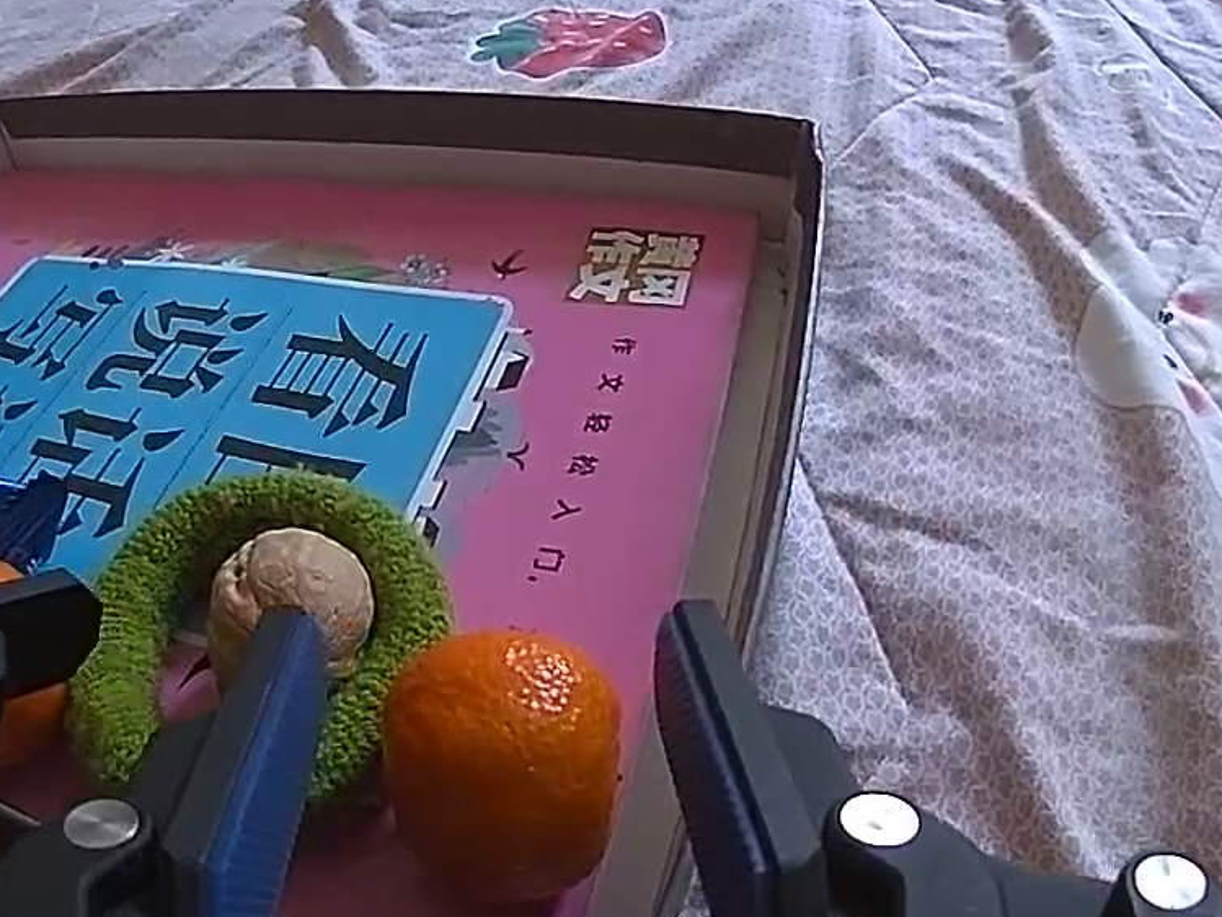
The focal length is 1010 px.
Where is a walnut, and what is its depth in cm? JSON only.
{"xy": [294, 568], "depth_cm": 16.2}
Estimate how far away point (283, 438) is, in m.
0.23
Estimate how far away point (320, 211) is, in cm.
30.2
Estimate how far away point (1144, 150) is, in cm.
27.7
